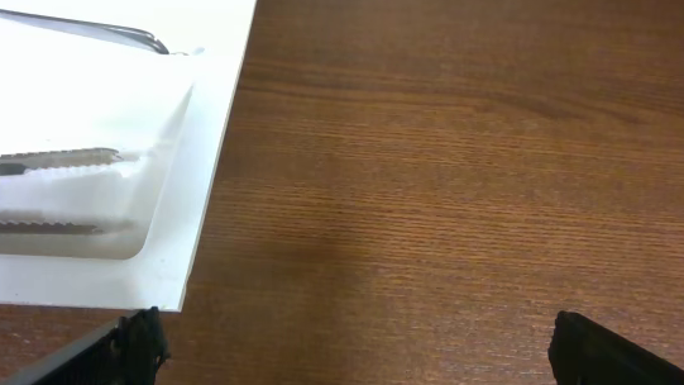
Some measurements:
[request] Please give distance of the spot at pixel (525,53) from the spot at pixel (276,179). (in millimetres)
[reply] 189 millimetres
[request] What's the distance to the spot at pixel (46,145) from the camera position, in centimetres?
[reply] 22.2 centimetres
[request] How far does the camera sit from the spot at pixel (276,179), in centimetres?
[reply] 21.9 centimetres
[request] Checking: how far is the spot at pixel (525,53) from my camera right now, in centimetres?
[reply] 27.2 centimetres
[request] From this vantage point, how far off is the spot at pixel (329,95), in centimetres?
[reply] 24.7 centimetres
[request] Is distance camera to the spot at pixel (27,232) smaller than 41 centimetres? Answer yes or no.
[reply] yes
